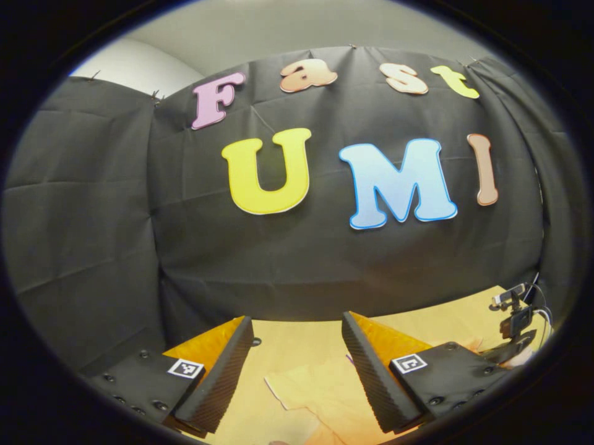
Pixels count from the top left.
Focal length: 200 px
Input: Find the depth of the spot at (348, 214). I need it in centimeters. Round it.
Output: 68 cm.
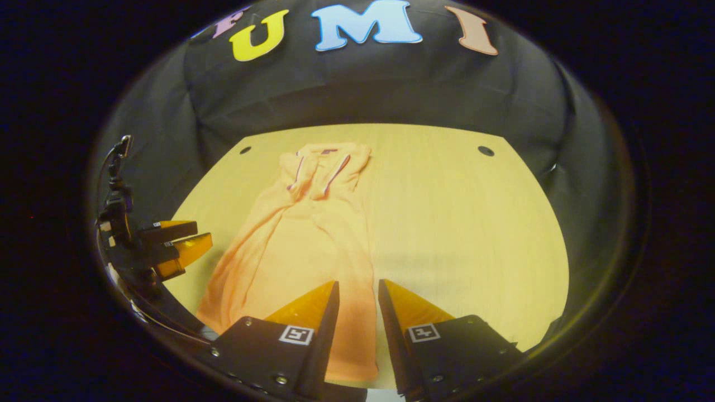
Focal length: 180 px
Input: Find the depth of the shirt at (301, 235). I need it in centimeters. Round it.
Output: 28 cm.
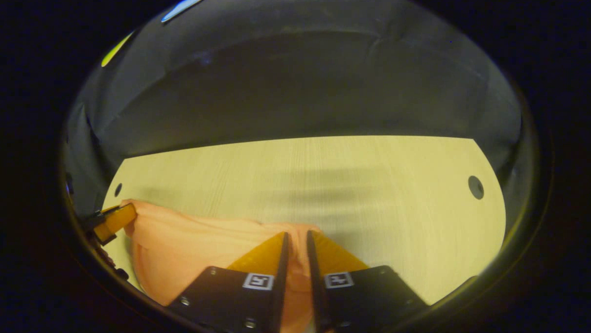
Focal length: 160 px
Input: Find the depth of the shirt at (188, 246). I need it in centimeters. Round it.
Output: 13 cm.
